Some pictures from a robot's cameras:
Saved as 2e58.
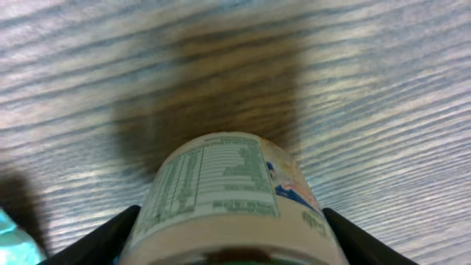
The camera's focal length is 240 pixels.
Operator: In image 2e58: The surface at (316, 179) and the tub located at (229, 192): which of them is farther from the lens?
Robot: the surface at (316, 179)
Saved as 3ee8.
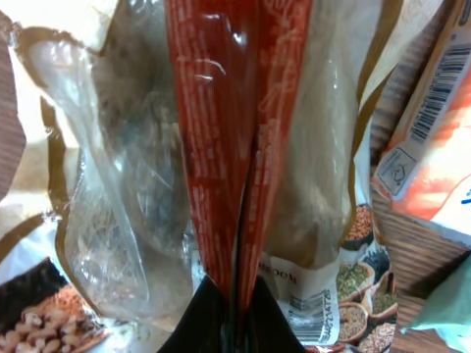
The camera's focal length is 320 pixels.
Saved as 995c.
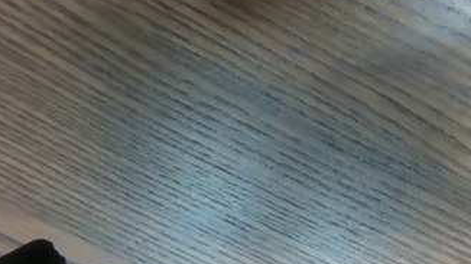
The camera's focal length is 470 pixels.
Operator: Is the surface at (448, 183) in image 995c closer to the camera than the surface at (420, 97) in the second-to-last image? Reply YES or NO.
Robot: NO
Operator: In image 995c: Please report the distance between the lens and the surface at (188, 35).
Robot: 150 millimeters
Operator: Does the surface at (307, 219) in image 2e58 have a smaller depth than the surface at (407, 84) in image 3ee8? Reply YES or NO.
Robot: YES
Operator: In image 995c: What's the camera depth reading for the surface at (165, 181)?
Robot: 175 millimeters
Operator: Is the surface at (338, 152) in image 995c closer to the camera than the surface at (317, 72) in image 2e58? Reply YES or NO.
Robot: NO
